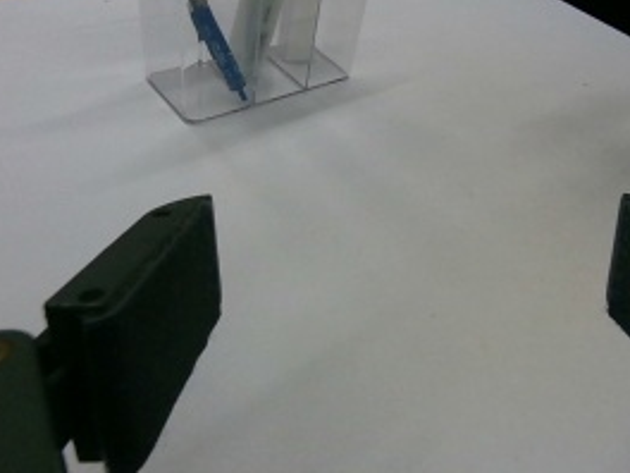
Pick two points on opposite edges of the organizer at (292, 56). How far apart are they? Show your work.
True size ≈ 13.3 cm
Edge pixels: (139, 10), (363, 10)
Size in pixels = 363 − 139 = 224 px
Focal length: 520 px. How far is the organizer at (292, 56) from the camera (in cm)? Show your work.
Distance from the camera = focal length × true size / size in pixels = 520 × 13.3 / 224 = 30.9 cm
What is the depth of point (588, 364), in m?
0.238
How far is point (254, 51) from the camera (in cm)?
29.7
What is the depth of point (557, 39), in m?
0.511
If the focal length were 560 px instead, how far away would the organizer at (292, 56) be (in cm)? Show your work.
Distance from the camera = focal length × true size / size in pixels = 560 × 13.3 / 224 = 33.2 cm
